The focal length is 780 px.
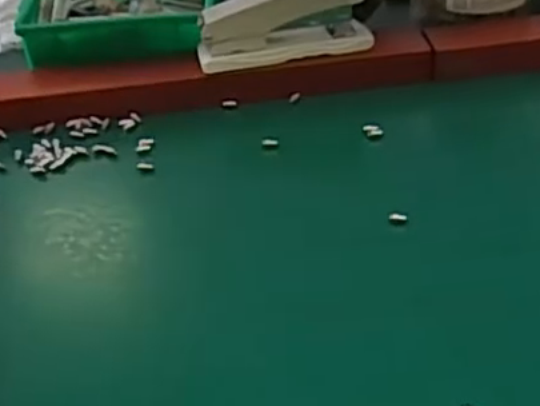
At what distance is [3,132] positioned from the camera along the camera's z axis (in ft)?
1.815

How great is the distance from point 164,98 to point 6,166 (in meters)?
0.120

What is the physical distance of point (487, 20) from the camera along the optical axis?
25.80 inches

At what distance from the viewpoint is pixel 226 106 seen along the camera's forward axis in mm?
566

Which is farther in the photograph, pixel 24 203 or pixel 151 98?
pixel 151 98

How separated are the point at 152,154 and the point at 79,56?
0.120 m

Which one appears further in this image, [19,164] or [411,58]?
[411,58]

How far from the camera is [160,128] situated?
1.793 feet

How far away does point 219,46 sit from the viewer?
55.3cm

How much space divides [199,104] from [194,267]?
139 millimetres

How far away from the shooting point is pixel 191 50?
583 millimetres

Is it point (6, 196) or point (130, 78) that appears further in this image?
point (130, 78)

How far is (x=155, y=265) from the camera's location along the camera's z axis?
0.469 meters

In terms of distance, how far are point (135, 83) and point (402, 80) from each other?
201 millimetres

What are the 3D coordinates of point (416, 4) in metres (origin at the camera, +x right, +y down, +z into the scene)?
(0.122, -0.165, 0.650)

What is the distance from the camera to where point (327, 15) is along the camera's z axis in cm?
55.9

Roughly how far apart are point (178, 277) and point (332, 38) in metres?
0.216

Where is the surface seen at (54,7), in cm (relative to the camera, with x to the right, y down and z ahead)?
(-16.5, -14.9, 60.7)

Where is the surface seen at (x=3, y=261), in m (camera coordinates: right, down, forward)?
(-0.154, 0.034, 0.455)

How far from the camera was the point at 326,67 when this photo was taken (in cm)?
57.7
